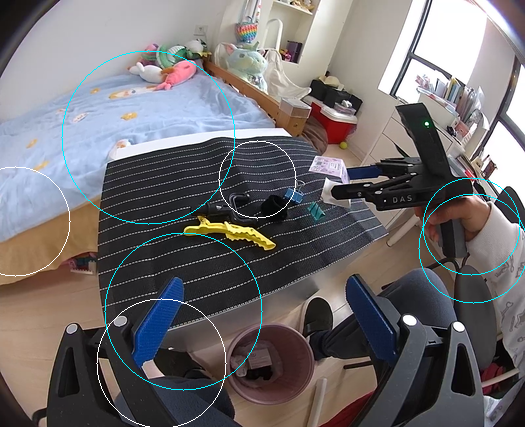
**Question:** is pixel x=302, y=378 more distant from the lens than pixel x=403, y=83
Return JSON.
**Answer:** {"value": false}

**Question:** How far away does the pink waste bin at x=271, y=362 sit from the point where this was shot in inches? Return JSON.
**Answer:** {"value_in": 19.6}

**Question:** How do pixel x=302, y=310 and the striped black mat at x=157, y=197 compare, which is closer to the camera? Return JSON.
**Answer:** {"value": "striped black mat at x=157, y=197"}

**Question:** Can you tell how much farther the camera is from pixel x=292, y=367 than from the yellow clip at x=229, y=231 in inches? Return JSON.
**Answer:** {"value_in": 9.3}

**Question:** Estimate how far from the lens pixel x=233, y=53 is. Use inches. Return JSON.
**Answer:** {"value_in": 33.6}

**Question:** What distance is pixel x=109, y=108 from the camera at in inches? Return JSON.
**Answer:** {"value_in": 22.1}

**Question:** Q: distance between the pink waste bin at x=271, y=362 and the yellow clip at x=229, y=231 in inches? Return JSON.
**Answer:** {"value_in": 19.2}

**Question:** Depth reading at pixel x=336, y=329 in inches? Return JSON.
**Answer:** {"value_in": 17.1}

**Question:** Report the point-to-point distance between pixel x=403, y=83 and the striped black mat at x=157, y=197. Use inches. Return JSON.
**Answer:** {"value_in": 78.5}

